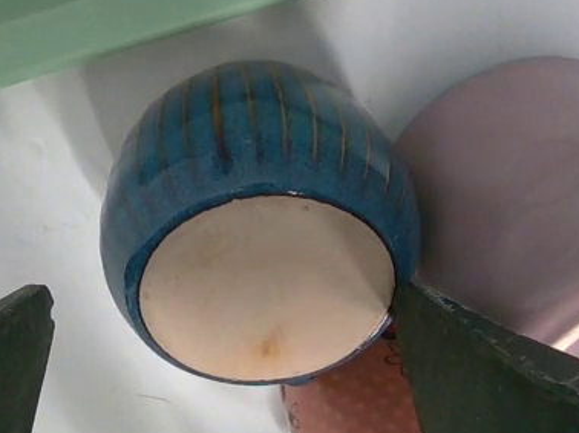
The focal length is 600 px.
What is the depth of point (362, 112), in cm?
15.1
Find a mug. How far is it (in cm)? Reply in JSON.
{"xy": [261, 224], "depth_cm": 13.2}
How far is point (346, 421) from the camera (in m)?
0.199
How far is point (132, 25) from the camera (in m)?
0.156
